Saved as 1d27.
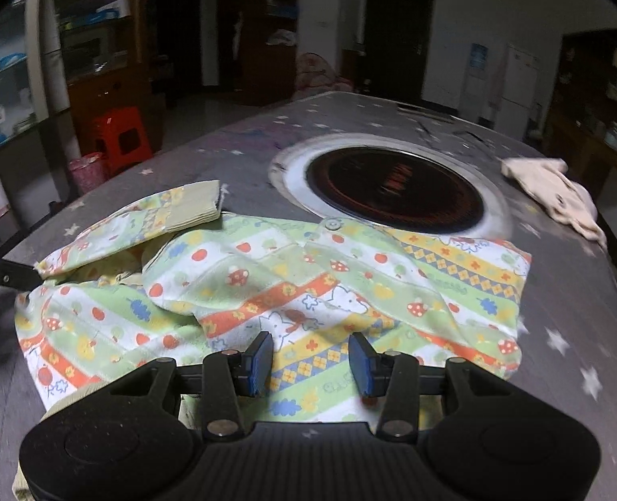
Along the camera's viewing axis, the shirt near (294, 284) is 5.9 inches out.
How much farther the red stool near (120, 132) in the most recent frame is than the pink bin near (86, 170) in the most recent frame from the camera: 7.8 inches.
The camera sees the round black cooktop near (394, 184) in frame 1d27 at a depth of 13.9 inches.
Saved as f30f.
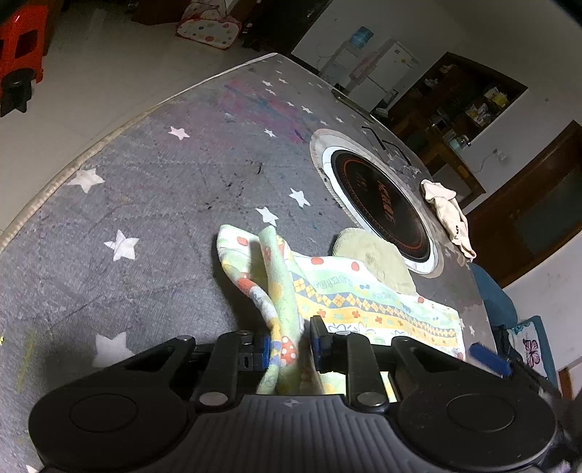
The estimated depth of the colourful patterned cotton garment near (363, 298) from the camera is 7.7 inches.
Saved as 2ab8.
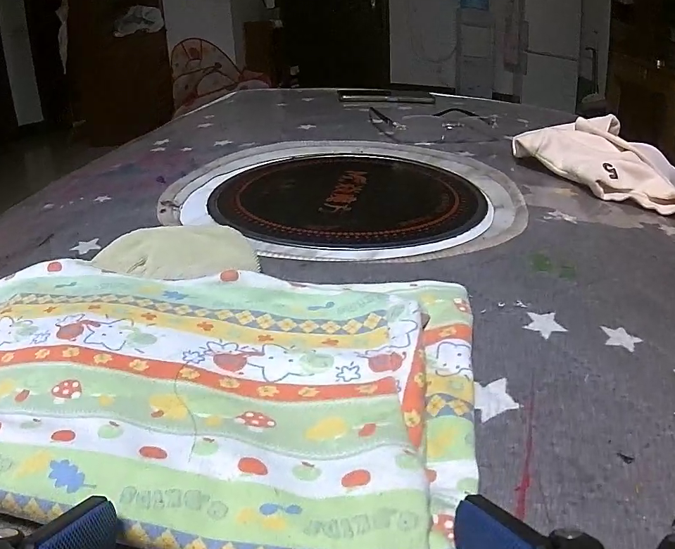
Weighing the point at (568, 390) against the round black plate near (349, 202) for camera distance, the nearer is the point at (568, 390).
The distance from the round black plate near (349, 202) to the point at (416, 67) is 180.8 inches.
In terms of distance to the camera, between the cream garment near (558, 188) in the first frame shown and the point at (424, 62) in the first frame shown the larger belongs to the point at (424, 62) in the first frame shown.
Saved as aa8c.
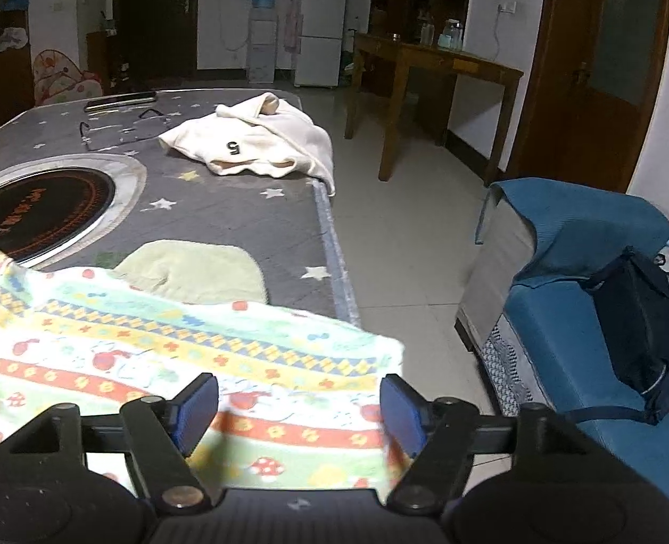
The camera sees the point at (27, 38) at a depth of 98.7 inches.
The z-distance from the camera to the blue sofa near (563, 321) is 31.6 inches.
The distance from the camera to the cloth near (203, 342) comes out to 8.0 inches.
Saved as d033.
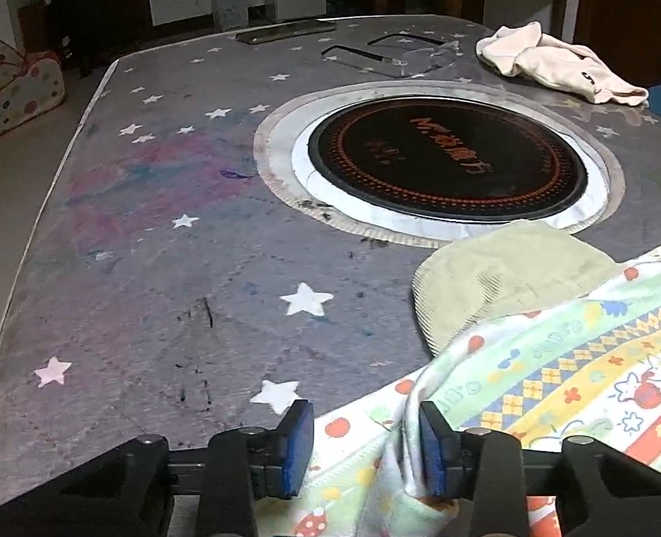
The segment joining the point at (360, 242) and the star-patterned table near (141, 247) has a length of 5.5 inches.
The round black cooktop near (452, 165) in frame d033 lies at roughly 13.8 inches from the camera.
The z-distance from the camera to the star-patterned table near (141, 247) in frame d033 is 11.1 inches.
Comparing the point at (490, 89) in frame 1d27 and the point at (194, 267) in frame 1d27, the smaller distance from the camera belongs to the point at (194, 267) in frame 1d27.
